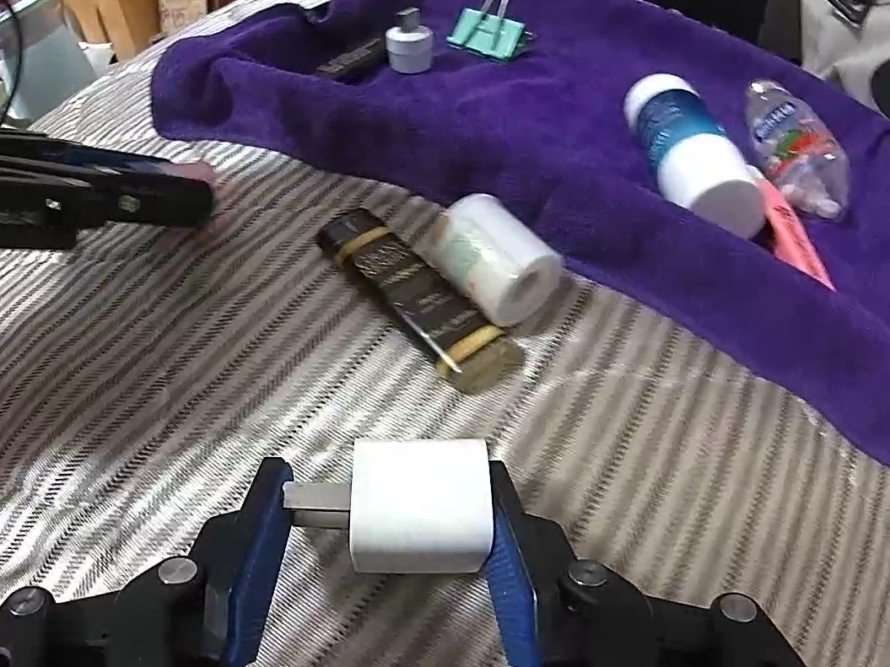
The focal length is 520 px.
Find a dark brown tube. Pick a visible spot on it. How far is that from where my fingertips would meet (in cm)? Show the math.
Where the fingertips would meet: pixel (388, 484), depth ≈ 12.9 cm
Dark brown tube: pixel (416, 291), depth ≈ 15.6 cm
Ahead = object depth − fingertip depth = 15.6 − 12.9 = 2.7 cm
Right of the fingertips ≈ 0.9 cm
Down from the fingertips ≈ -5.2 cm
Distance = √(ahead² + right² + down²) = √(2.7² + 0.9² + (-5.2)²) = 5.9 cm
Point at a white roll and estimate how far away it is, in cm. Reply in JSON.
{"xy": [500, 261], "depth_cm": 14.0}
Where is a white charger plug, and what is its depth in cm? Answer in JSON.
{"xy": [422, 506], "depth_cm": 9.6}
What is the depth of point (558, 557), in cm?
7.9
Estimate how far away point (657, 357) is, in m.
0.144
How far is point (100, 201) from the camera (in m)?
0.142
